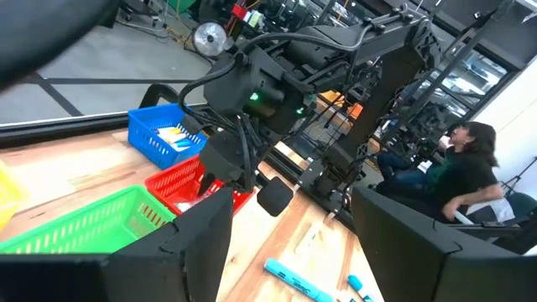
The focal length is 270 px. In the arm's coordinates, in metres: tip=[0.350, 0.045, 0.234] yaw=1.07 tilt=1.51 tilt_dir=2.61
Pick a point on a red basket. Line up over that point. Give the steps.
Red basket: pixel (174, 184)
Where the gripper would land: below the image
Gap right in the image ≈ -0.063 m
Gap up in the image ≈ 0.268 m
Image right, in the arm's axes = (cos(yaw), sin(yaw)) = (cos(1.07), sin(1.07)) = (0.480, 0.877)
Image up, in the arm's axes = (-sin(yaw), cos(yaw)) = (-0.877, 0.480)
Move = gap right × image right + gap up × image up = -0.063 × (0.480, 0.877) + 0.268 × (-0.877, 0.480) = (-0.265, 0.073) m
Target = tip + move = (0.350, 0.045) + (-0.265, 0.073) = (0.085, 0.118) m
Length of the move = √((-0.265)² + 0.073²) = 0.275 m
Lined up before the move (within 0.02 m)? 0.275 ≥ 0.02, so no
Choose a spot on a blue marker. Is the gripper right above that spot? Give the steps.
Blue marker: pixel (274, 267)
Where the gripper would land: below the image
Gap right in the image ≈ 0.125 m
Gap up in the image ≈ 0.210 m
Image right, in the arm's axes = (cos(yaw), sin(yaw)) = (cos(1.07), sin(1.07)) = (0.480, 0.877)
Image up, in the arm's axes = (-sin(yaw), cos(yaw)) = (-0.877, 0.480)
Move = gap right × image right + gap up × image up = 0.125 × (0.480, 0.877) + 0.210 × (-0.877, 0.480) = (-0.124, 0.210) m
Target = tip + move = (0.350, 0.045) + (-0.124, 0.210) = (0.226, 0.255) m
Length of the move = √((-0.124)² + 0.210²) = 0.244 m
Lined up (within 0.02 m)? 0.244 ≥ 0.02, so no
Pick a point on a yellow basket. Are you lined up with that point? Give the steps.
Yellow basket: pixel (13, 187)
Where the gripper would land: below the image
Gap right in the image ≈ -0.181 m
Gap up in the image ≈ 0.120 m
Image right, in the arm's axes = (cos(yaw), sin(yaw)) = (cos(1.07), sin(1.07)) = (0.480, 0.877)
Image up, in the arm's axes = (-sin(yaw), cos(yaw)) = (-0.877, 0.480)
Move = gap right × image right + gap up × image up = -0.181 × (0.480, 0.877) + 0.120 × (-0.877, 0.480) = (-0.192, -0.101) m
Target = tip + move = (0.350, 0.045) + (-0.192, -0.101) = (0.158, -0.056) m
Length of the move = √((-0.192)² + (-0.101)²) = 0.217 m
Lined up (within 0.02 m)? 0.217 ≥ 0.02, so no
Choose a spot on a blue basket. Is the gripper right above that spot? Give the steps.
Blue basket: pixel (143, 132)
Where the gripper would land: below the image
Gap right in the image ≈ -0.147 m
Gap up in the image ≈ 0.320 m
Image right, in the arm's axes = (cos(yaw), sin(yaw)) = (cos(1.07), sin(1.07)) = (0.480, 0.877)
Image up, in the arm's axes = (-sin(yaw), cos(yaw)) = (-0.877, 0.480)
Move = gap right × image right + gap up × image up = -0.147 × (0.480, 0.877) + 0.320 × (-0.877, 0.480) = (-0.351, 0.025) m
Target = tip + move = (0.350, 0.045) + (-0.351, 0.025) = (-0.001, 0.070) m
Length of the move = √((-0.351)² + 0.025²) = 0.352 m
Lined up (within 0.02 m)? 0.352 ≥ 0.02, so no
